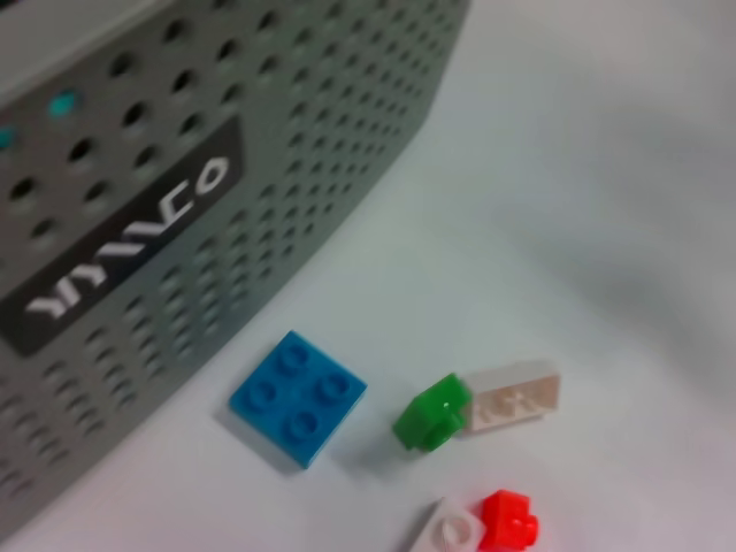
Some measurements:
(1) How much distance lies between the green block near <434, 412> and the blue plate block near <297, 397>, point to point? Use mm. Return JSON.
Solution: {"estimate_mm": 44}
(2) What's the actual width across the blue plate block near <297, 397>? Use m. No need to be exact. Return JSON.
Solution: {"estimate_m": 0.03}
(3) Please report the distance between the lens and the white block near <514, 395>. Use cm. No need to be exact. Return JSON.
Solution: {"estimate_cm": 23}
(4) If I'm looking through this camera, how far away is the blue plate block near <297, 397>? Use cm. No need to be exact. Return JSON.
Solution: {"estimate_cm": 22}
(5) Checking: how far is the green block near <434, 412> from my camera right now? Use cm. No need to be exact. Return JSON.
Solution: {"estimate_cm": 20}
